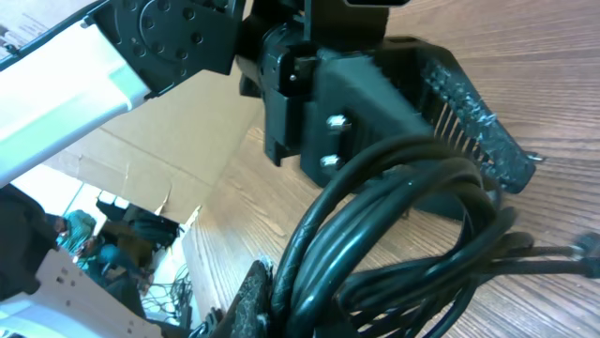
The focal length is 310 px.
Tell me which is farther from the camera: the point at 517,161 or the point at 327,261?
the point at 517,161

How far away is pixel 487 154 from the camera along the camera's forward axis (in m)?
0.138

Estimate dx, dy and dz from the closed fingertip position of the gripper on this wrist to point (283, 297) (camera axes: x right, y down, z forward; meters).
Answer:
(-0.003, -0.003, -0.020)

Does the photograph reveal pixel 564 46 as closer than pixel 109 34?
No

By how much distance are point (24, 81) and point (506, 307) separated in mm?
402

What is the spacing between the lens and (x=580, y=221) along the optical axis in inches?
10.17

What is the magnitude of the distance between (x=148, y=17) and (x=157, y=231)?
10.402 feet

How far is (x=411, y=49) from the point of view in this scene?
0.510 ft

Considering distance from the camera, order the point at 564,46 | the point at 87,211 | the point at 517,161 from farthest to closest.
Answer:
the point at 87,211
the point at 564,46
the point at 517,161

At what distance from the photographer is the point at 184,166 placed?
2.965ft

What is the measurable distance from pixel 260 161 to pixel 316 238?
721 mm

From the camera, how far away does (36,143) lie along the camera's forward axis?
200 mm

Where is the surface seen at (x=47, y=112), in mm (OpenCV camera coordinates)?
(-159, -35, 192)

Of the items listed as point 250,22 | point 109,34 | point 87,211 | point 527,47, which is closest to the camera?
point 109,34

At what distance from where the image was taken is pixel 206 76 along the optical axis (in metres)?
0.877

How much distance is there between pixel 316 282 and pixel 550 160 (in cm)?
33.4

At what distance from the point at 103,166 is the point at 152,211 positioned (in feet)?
0.596

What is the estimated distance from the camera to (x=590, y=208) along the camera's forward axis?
0.845 ft

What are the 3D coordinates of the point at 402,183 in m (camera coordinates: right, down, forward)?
(0.028, 0.004, 0.080)

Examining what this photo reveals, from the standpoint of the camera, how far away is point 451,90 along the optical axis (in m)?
0.147

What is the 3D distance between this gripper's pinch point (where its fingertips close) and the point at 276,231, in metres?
0.501

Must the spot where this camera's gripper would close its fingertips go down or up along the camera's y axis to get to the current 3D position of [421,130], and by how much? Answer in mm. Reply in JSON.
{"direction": "up", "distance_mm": 49}

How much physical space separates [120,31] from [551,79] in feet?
1.367

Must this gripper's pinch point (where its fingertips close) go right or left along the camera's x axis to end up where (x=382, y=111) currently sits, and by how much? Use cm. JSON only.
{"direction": "right", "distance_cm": 3.4}

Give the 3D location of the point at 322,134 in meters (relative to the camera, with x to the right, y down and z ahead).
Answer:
(0.012, -0.016, 0.146)

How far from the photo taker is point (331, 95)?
0.440 feet

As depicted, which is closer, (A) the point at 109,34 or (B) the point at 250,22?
(A) the point at 109,34
